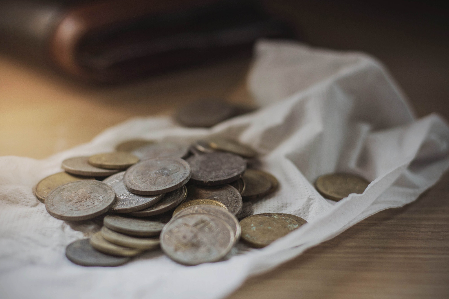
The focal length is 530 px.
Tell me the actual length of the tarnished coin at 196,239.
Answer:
Lengthwise, the tarnished coin at 196,239 comes in at around 24 millimetres.
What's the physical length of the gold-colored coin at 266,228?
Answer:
The length of the gold-colored coin at 266,228 is about 22 millimetres.
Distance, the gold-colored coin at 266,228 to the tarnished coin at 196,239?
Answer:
The straight-line distance between the gold-colored coin at 266,228 and the tarnished coin at 196,239 is 27 millimetres.
